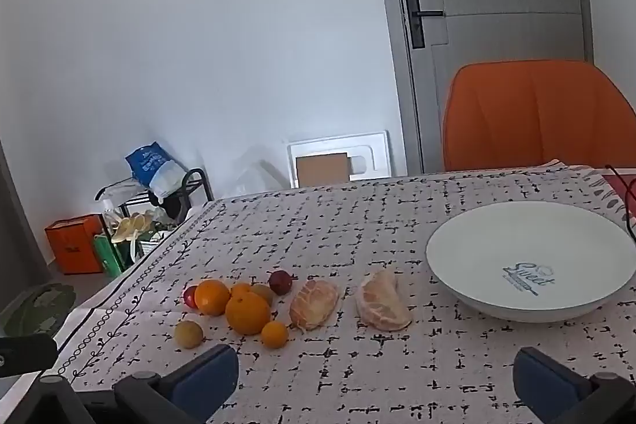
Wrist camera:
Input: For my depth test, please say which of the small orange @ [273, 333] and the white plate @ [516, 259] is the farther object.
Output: Farther: the white plate
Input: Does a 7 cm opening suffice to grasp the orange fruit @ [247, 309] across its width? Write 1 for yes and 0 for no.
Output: 1
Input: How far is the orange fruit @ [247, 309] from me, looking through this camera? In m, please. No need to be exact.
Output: Depth: 0.39 m.
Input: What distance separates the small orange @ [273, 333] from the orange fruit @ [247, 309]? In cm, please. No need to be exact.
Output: They're about 4 cm apart.
